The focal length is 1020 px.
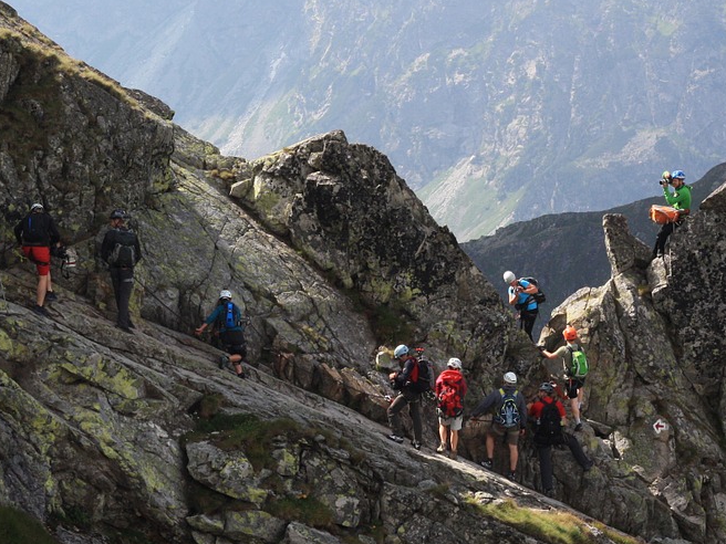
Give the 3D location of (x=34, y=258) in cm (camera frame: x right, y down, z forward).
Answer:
(-978, -39, 2971)

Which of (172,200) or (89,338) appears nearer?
(89,338)

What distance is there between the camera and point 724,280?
48067 millimetres

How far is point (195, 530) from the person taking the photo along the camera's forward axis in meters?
27.3

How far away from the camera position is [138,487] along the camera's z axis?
2678 centimetres

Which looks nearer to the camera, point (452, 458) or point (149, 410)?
point (149, 410)

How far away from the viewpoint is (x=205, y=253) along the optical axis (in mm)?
38820

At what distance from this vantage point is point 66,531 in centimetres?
2443

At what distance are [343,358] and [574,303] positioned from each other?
15748 millimetres

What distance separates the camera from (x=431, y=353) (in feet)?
139

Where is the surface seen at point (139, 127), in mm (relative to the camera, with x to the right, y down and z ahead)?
(-8453, -5473, 37956)

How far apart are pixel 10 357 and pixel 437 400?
51.3ft

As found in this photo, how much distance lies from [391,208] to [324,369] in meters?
9.23

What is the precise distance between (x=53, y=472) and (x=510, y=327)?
2387 centimetres

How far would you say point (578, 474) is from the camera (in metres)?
40.7

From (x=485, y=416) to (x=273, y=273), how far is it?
32.3ft

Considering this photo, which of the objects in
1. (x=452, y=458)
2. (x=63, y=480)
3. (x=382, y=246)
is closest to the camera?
(x=63, y=480)

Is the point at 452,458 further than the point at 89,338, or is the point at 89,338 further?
the point at 452,458

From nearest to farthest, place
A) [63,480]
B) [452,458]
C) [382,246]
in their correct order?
1. [63,480]
2. [452,458]
3. [382,246]

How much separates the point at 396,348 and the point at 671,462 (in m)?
14.0

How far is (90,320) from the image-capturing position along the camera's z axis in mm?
31071

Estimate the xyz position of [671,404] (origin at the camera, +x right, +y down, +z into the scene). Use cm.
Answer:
(1305, 559, 4585)

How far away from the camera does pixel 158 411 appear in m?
28.7
